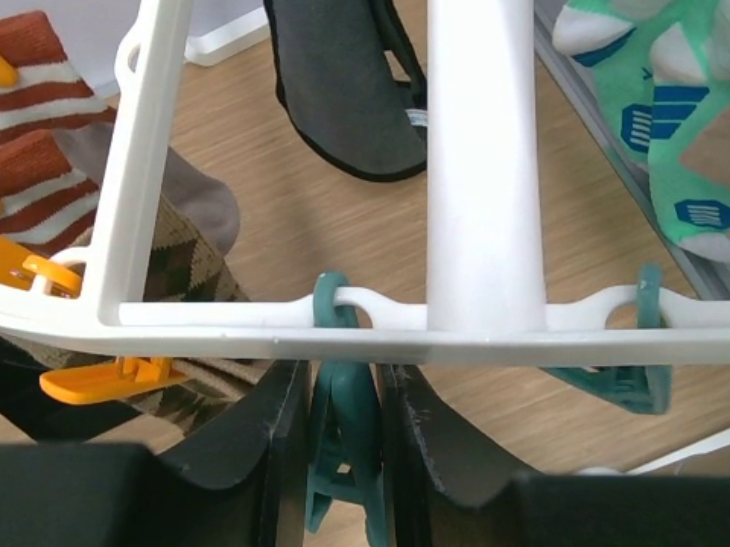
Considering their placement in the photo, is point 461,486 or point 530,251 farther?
point 530,251

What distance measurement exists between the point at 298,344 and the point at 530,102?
0.243 ft

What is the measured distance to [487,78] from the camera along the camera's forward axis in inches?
5.17

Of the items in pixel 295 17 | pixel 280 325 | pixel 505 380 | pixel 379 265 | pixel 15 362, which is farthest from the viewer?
pixel 379 265

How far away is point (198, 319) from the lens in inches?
4.77

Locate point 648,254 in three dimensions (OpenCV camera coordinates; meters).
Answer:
(0.244, -0.016, 0.513)

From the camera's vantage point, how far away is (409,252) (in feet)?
1.81

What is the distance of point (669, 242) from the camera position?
0.52 m

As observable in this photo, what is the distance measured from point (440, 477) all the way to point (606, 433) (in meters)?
0.44

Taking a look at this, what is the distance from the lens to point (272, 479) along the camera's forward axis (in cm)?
8.4

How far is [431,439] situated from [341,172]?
52.9 centimetres

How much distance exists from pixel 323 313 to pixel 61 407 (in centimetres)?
21.9

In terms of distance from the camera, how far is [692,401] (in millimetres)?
461

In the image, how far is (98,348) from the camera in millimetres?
119

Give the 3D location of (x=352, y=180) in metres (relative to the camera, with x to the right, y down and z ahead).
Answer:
(-0.013, -0.092, 0.595)

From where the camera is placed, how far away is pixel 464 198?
12.6 centimetres

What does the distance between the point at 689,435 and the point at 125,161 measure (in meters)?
0.46

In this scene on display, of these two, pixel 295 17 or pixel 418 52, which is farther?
pixel 418 52

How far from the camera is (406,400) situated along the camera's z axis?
4.22 inches

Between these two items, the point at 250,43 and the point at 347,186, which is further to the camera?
the point at 250,43

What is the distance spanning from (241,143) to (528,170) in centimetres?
54.8

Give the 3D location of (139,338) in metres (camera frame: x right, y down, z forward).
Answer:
(-0.044, 0.013, 0.115)

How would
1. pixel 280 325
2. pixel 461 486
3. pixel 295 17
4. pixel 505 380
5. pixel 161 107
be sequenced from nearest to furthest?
pixel 461 486
pixel 280 325
pixel 161 107
pixel 295 17
pixel 505 380
